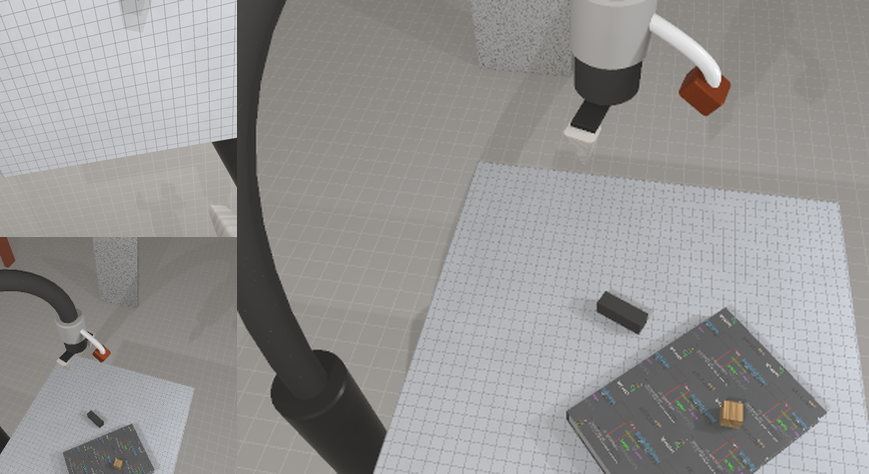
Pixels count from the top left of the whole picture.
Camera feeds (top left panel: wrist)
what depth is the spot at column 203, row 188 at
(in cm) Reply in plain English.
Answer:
In camera coordinates, the spot at column 203, row 188 has a depth of 136.2 cm.
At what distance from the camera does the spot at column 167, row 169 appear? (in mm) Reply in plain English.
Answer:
The spot at column 167, row 169 has a depth from the camera of 1287 mm.
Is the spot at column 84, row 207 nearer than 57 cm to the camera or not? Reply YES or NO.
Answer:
NO
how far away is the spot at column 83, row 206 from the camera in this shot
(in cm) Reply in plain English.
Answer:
The distance between the lens and the spot at column 83, row 206 is 137.9 cm.
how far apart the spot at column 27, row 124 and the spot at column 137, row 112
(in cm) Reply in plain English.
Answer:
The Euclidean distance from the spot at column 27, row 124 to the spot at column 137, row 112 measures 15.3 cm.
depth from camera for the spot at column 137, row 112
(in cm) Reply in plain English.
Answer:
The z-distance from the camera to the spot at column 137, row 112 is 40.7 cm.
